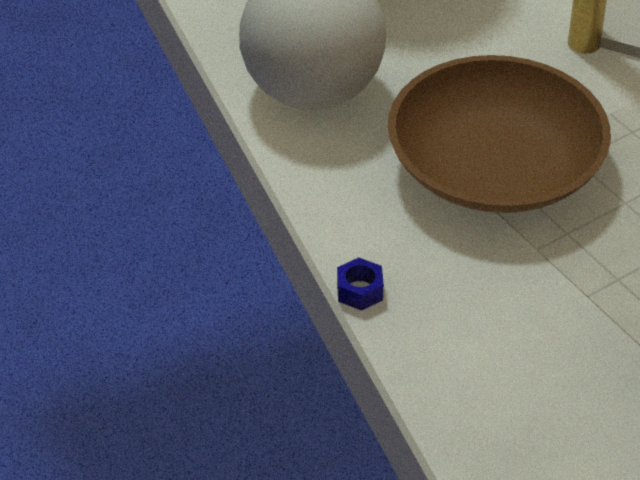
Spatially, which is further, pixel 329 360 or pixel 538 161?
pixel 329 360

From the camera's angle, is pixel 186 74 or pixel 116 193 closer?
pixel 186 74

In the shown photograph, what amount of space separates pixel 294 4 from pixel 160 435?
78.8cm

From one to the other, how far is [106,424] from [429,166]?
2.582 ft

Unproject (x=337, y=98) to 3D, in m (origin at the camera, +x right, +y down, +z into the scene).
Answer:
(0.007, -0.054, 0.745)

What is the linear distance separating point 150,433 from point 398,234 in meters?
0.78

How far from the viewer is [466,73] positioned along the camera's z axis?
2.493ft

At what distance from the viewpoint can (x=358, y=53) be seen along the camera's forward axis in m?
0.73

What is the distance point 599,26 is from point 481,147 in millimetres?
80

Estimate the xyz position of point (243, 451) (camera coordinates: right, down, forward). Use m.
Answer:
(-0.057, 0.158, 1.463)

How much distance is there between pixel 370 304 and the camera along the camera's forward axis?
694mm

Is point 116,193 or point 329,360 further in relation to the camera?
point 116,193

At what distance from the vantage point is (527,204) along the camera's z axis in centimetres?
70.4

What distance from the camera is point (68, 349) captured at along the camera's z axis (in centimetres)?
153.3

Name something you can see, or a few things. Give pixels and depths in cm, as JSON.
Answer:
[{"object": "bowl", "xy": [499, 133], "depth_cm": 75.3}]

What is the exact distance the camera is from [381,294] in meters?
0.69

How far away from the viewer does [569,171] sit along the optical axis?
73.5cm

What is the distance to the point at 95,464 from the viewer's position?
145.4 centimetres
